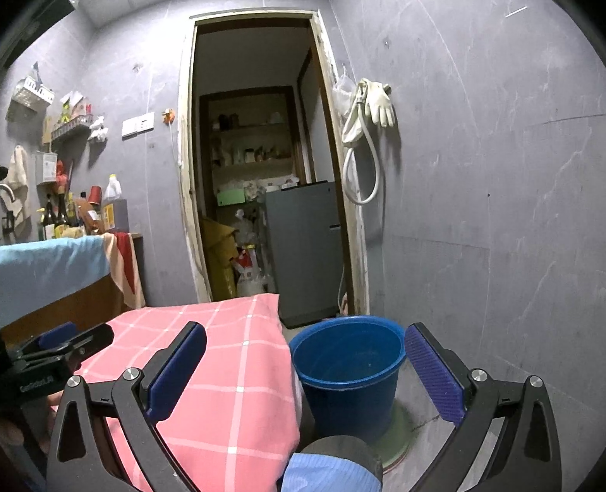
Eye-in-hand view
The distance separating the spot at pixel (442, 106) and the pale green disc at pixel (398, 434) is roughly 37 in.
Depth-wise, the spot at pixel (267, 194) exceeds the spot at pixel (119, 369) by 40 in.
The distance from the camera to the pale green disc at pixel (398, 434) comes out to 18 in.
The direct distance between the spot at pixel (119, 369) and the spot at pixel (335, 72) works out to 54 in.
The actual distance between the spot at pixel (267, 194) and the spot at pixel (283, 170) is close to 41 in.
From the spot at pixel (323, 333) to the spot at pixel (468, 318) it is 18 in.
